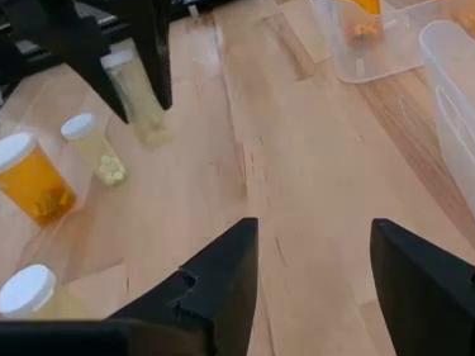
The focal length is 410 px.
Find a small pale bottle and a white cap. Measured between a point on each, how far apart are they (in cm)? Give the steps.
Small pale bottle: at (85, 137), depth ≈ 32.3 cm
White cap: at (3, 155), depth ≈ 30.9 cm
Difference in the image plane ≈ 5.8 cm
Depth difference = 32.3 - 30.9 = 1.4 cm
Straight-line distance = √(difference in the image plane² + depth difference²) = √(5.8² + 1.4²) = 6.0 cm
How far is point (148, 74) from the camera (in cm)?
24.7
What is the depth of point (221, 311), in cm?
6.2
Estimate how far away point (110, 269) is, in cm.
27.8
